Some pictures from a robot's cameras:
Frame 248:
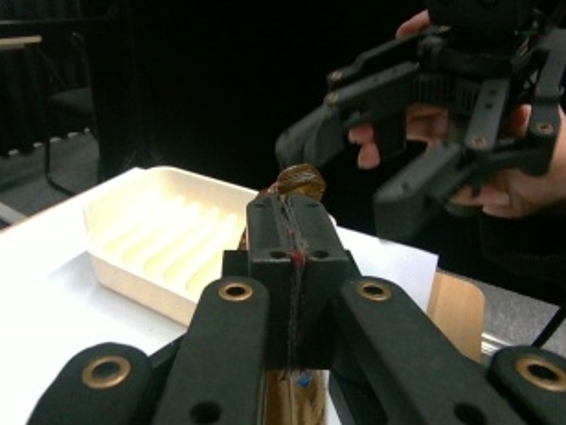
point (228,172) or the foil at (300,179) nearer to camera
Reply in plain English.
The foil at (300,179), I think.

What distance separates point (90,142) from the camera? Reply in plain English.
Point (90,142) sits about 2.219m away.

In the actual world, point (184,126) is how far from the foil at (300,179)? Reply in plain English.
1.191m

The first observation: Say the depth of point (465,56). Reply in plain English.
Depth: 0.197m.

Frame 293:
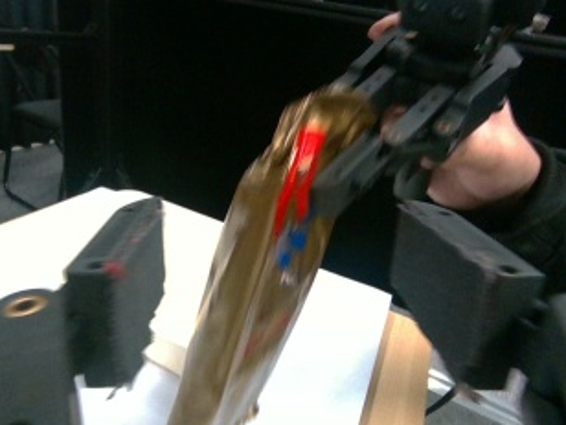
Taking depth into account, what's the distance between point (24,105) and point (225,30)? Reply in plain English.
Straight line: 1.022m.

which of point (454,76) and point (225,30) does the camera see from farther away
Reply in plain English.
That's point (225,30).

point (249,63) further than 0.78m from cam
yes

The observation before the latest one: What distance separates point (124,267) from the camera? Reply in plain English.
Roughly 0.365m from the viewpoint.

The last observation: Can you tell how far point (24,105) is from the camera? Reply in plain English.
1.528m, roughly.

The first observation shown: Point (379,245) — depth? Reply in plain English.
About 0.543m.

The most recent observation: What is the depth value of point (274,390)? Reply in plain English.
It's 0.365m away.

